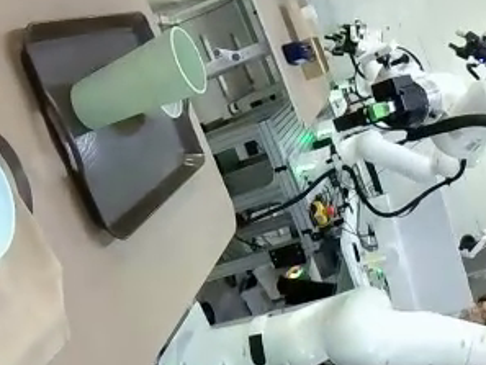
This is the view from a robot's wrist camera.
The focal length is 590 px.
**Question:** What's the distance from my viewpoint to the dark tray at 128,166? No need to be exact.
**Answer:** 825 mm.

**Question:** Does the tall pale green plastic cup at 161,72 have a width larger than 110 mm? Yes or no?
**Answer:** No.

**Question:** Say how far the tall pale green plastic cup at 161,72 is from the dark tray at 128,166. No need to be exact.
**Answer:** 189 mm.

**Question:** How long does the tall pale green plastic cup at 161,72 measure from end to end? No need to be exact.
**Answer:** 175 mm.

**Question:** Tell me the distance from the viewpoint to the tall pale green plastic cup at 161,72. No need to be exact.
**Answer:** 673 mm.

